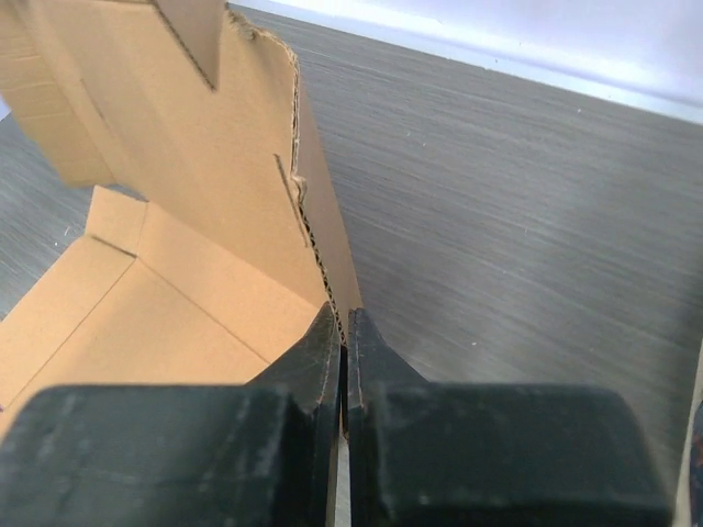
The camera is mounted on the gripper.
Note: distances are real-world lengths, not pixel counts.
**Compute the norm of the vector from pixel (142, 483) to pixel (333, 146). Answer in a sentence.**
A string stretched from pixel (142, 483) to pixel (333, 146) would measure 431 millimetres.

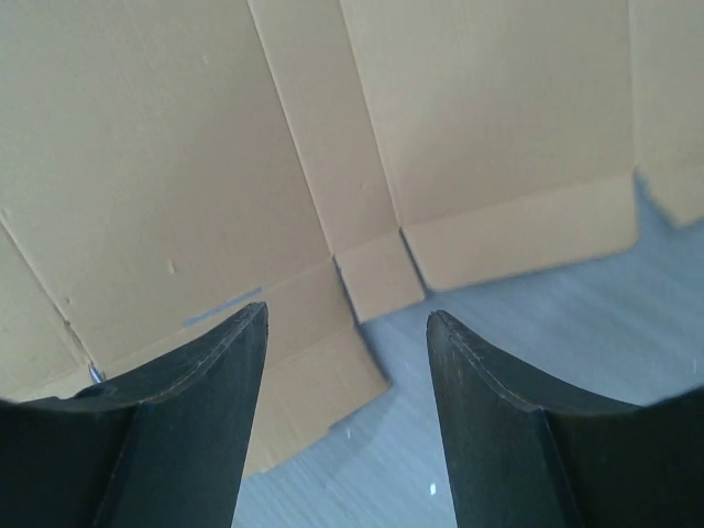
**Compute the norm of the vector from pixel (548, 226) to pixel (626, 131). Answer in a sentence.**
A string stretched from pixel (548, 226) to pixel (626, 131) would measure 91 millimetres.

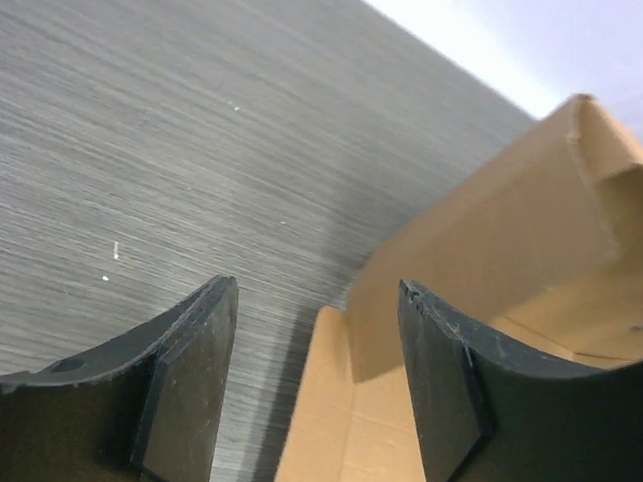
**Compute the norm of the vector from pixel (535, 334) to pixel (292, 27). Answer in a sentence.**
A string stretched from pixel (535, 334) to pixel (292, 27) would measure 360 millimetres.

